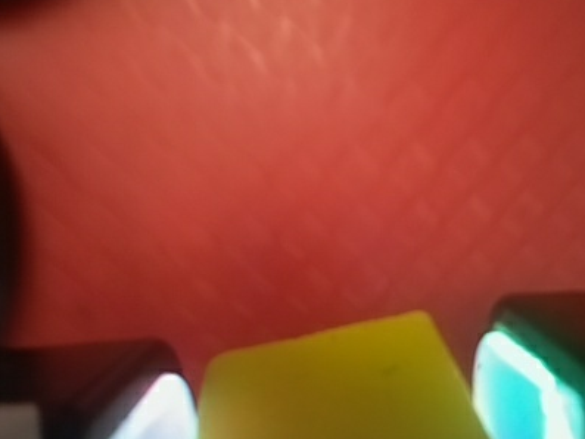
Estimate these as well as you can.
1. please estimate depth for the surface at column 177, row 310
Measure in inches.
4.4 in or so.
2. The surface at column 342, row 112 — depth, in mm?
It's roughly 105 mm from the lens.
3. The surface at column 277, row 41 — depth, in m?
Its depth is about 0.103 m.
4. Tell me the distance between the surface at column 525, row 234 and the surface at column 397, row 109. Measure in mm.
Somewhere around 42 mm.
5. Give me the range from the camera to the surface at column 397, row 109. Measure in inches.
The surface at column 397, row 109 sits about 4.1 in away.
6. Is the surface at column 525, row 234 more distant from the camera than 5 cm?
yes
